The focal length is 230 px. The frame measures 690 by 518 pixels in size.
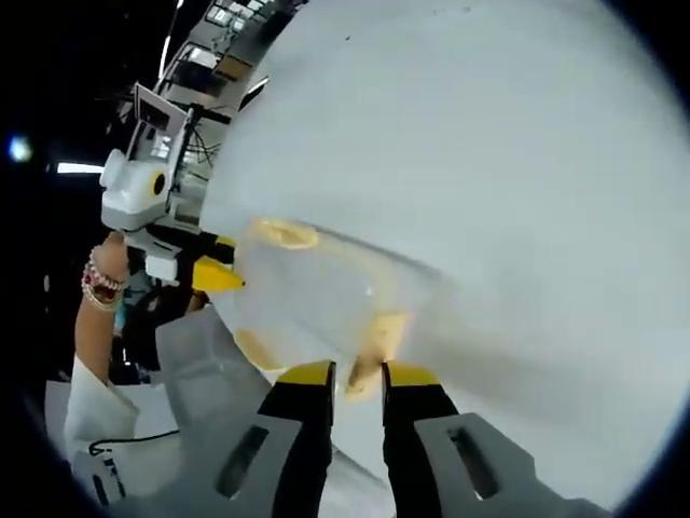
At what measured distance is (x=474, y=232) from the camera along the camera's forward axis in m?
0.15

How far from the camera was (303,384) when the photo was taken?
8.7 centimetres

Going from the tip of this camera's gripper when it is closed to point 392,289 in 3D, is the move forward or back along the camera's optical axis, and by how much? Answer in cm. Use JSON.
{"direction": "forward", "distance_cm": 6.0}

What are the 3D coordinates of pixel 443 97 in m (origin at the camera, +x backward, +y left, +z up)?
(-0.163, -0.085, 0.157)

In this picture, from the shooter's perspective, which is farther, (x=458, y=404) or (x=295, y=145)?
(x=295, y=145)

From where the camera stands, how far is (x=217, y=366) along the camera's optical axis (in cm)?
35.6

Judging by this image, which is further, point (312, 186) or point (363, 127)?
point (312, 186)

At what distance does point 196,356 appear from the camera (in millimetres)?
358

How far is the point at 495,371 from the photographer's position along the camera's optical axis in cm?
13.1

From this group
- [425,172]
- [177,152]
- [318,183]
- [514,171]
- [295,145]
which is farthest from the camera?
[177,152]

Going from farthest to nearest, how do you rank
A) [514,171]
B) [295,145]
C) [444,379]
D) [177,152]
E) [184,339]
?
[177,152]
[184,339]
[295,145]
[444,379]
[514,171]

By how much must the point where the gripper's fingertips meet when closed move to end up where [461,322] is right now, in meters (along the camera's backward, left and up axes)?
(-0.024, -0.069, 0.011)

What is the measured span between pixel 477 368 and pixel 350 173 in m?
0.21

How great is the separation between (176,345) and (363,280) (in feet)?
1.48

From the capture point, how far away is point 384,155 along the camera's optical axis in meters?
0.20

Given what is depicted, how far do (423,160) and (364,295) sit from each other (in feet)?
0.43

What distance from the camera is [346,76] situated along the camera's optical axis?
9.61 inches

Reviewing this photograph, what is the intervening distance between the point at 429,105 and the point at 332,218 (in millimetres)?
155

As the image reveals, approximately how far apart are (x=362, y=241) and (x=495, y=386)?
0.17 meters

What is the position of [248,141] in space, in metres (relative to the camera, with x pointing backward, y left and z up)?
(-0.414, 0.232, 0.266)

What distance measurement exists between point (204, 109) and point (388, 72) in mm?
795

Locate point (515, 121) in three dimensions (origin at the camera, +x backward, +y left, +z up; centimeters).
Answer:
(-12.4, -13.3, 11.6)

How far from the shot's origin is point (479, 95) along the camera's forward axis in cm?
14.1

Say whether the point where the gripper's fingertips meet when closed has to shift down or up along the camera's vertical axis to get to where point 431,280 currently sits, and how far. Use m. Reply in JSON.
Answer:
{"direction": "up", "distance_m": 0.042}

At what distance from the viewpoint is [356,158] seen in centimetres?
22.3

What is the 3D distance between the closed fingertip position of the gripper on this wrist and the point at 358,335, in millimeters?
75

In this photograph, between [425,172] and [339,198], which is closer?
[425,172]
